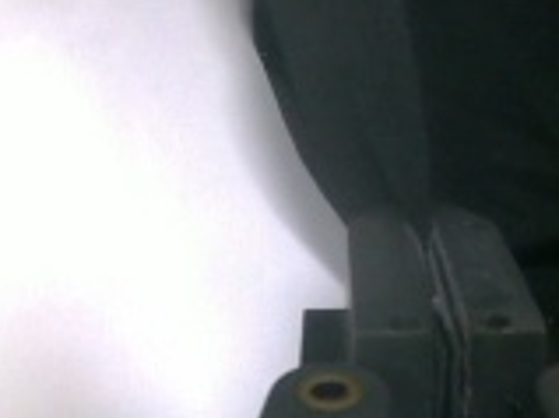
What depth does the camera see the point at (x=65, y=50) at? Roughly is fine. approximately 17 cm
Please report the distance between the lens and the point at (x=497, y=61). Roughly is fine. approximately 16 cm
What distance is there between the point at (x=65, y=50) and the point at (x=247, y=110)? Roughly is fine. approximately 4 cm
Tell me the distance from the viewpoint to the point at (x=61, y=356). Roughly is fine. approximately 13 cm
